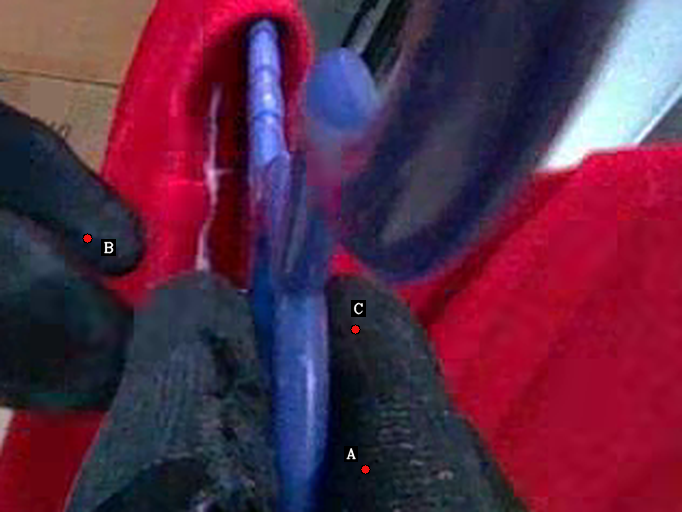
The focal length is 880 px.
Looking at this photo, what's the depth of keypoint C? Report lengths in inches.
Approximately 3.0 in.

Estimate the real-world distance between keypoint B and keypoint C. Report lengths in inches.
Approximately 4.8 in.

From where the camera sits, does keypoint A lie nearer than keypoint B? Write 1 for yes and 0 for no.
1

